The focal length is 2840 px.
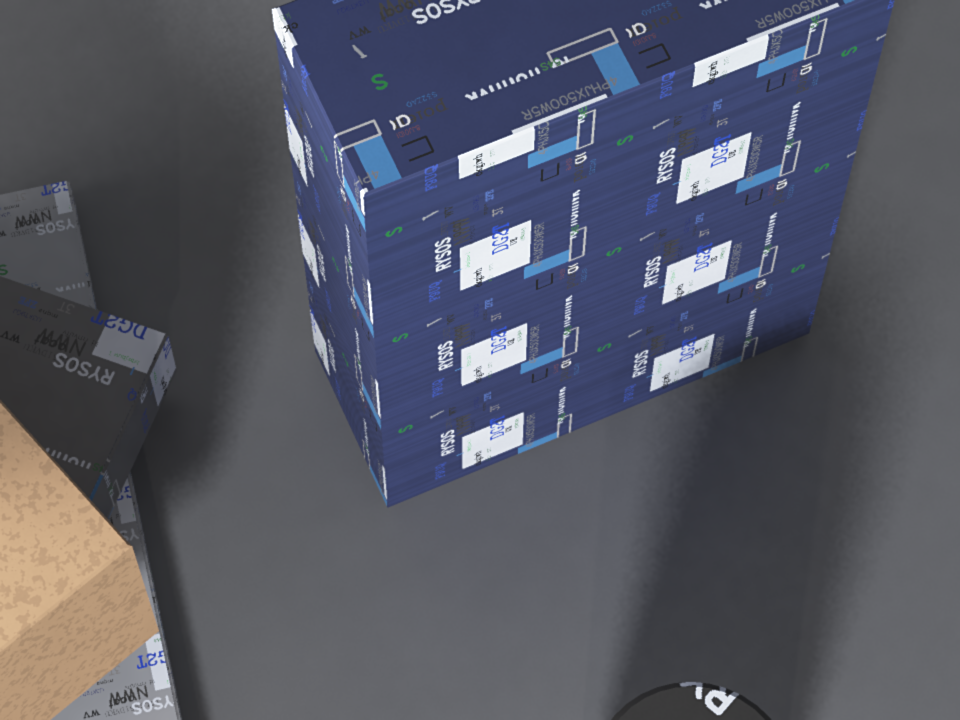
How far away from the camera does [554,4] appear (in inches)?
30.45

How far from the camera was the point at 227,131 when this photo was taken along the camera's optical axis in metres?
1.02

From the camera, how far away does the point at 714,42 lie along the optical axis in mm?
769

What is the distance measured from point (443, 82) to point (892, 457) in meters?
0.27

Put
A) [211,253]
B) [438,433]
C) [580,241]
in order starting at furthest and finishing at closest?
1. [211,253]
2. [438,433]
3. [580,241]

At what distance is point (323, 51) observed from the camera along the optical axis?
0.77 meters

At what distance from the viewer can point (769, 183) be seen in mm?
856

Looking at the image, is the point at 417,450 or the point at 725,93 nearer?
the point at 725,93

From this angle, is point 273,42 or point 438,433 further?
point 273,42

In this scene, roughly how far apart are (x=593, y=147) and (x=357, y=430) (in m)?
0.20

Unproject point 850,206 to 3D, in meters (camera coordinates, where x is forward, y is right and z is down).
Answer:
(1.005, 0.131, -0.054)

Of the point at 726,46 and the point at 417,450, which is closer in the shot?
the point at 726,46

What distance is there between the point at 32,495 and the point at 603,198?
187 mm

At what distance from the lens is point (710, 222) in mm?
863

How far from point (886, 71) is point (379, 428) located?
0.832ft

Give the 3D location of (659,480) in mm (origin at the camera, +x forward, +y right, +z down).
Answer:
(962, 61, 41)

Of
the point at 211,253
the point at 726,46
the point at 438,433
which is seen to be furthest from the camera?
the point at 211,253

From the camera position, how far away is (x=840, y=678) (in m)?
0.93

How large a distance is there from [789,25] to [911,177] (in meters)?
0.25

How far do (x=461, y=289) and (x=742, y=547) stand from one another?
0.18 m

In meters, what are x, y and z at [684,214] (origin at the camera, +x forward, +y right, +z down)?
(0.849, 0.061, -0.043)

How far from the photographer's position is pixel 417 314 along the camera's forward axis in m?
0.83

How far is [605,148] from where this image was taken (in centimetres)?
78.7
